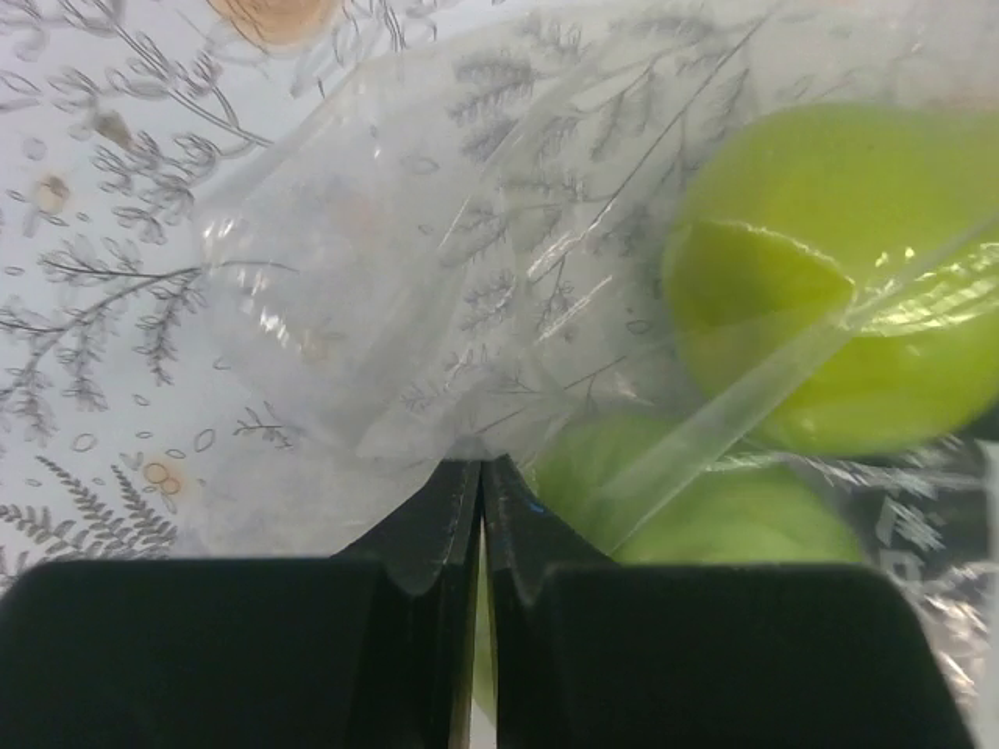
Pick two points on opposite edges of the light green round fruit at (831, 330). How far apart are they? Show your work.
Real span: about 7.6 cm
Edges: (831, 105), (831, 453)
Apparent span = 453 - 105 = 348 px
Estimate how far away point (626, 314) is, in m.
0.177
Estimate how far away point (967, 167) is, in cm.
11.6
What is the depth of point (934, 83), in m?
0.149
